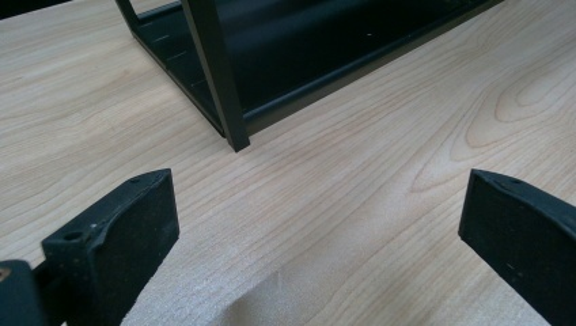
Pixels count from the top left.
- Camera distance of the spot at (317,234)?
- ~17.6 cm
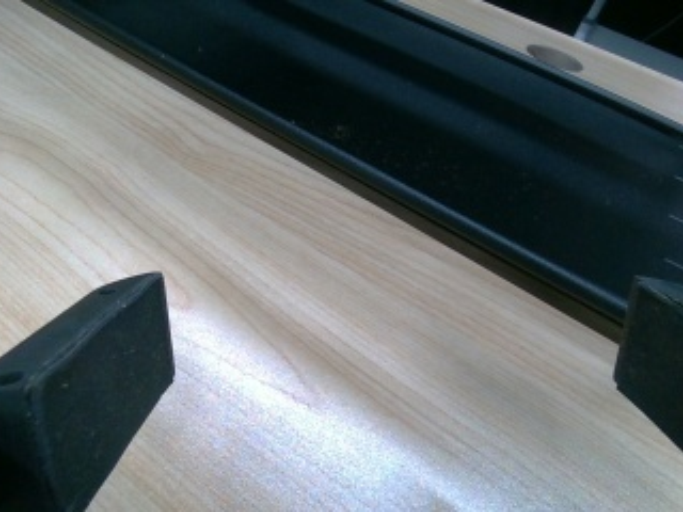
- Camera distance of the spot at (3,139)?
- ~18.3 cm
